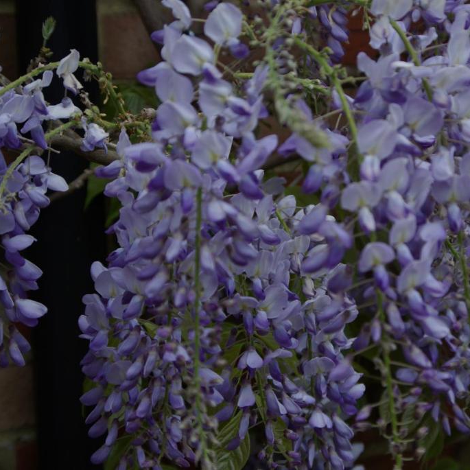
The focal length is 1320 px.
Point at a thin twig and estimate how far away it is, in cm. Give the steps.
Location: (79, 151)
Opposite edges: (51, 139), (116, 159)
Size in pixels = √((116 − 51)² + (159 − 139)²) = 68 px
Actual size ≈ 5.3 cm
Depth = focal length × actual size / size in pixels = 1320 × 5.3 / 68 = 102.9 cm
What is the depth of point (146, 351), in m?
0.933
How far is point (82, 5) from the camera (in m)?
1.223
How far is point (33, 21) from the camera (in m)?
1.195
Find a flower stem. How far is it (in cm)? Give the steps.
Location: (198, 326)
Opposite edges: (198, 189), (202, 464)
Size in pixels = √((202 − 198)² + (464 − 189)²) = 275 px
Actual size ≈ 17.4 cm
Depth = focal length × actual size / size in pixels = 1320 × 17.4 / 275 = 83.5 cm
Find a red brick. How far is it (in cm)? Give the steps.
Location: (125, 45)
Opposite edges: (114, 12), (135, 77)
Size in pixels = √((135 − 114)² + (77 − 12)²) = 68 px
Actual size ≈ 6.7 cm
Depth = focal length × actual size / size in pixels = 1320 × 6.7 / 68 = 130.1 cm
